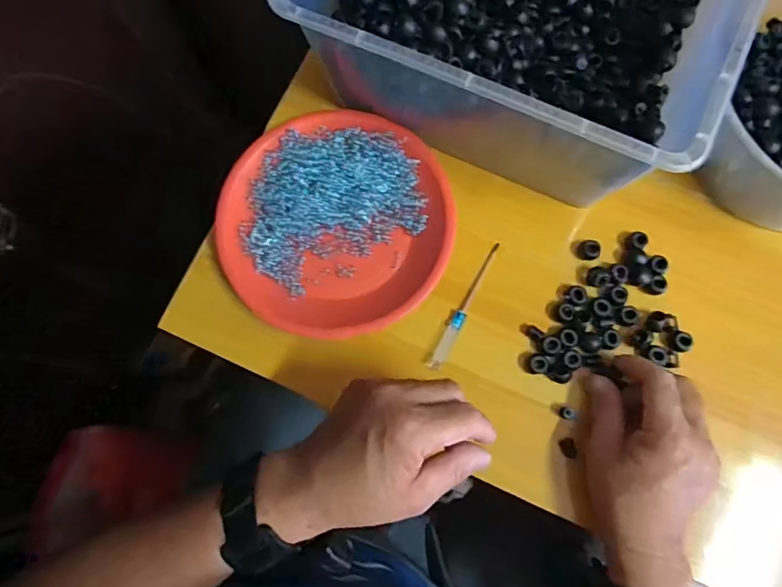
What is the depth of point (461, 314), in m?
0.441
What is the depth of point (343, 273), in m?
0.442
